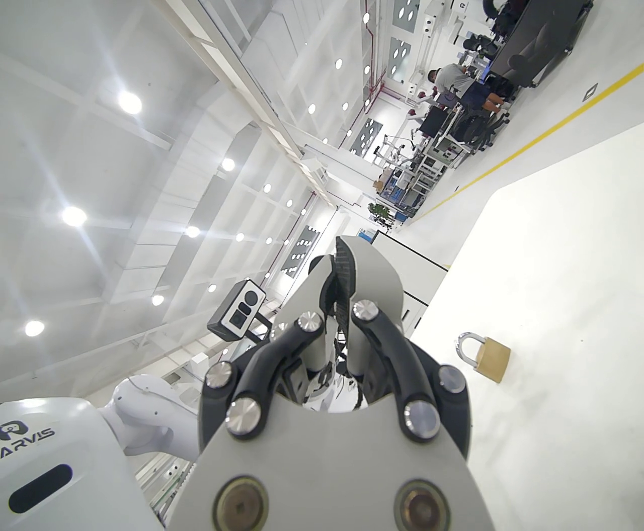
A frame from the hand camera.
Taking the white table near [553, 252] as the closer one, how much farther is the spot at pixel [121, 64]? A rough figure will do. Answer: 2.0 m.
Give me the range from the camera to the spot at pixel [296, 101]. A rough figure will do. Answer: 4.7 m.
What is the true 3D distance from the spot at pixel [296, 101] to the brass padlock near [485, 353]? A rough figure will do. Answer: 5.4 m.
The brass padlock near [485, 353] vs the spot at pixel [553, 113], which is nearer the lens? Answer: The brass padlock near [485, 353].
Could you estimate how far the spot at pixel [293, 62] is from the camera? A rough figure will do. Answer: 4.0 m.
Roughly how far is the white table near [553, 252] from the spot at pixel [293, 62] in the actual scene? A rough figure will do. Answer: 5.1 m.
